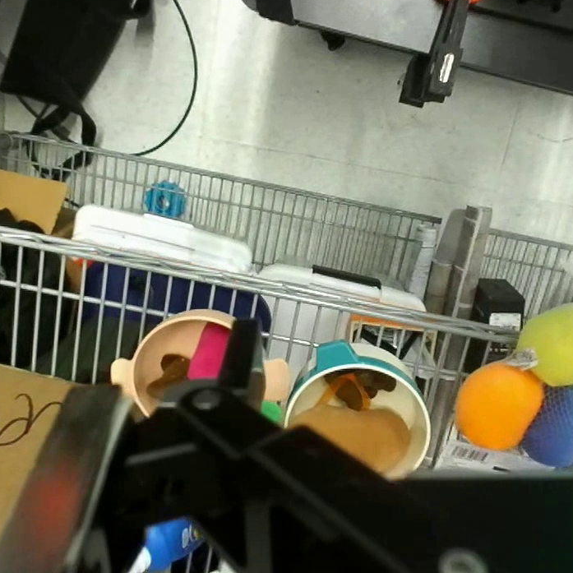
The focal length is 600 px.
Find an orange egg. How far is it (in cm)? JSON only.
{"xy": [502, 390], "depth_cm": 51.5}
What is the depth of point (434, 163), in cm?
124.7
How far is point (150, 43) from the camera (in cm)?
121.5
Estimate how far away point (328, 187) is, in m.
1.271
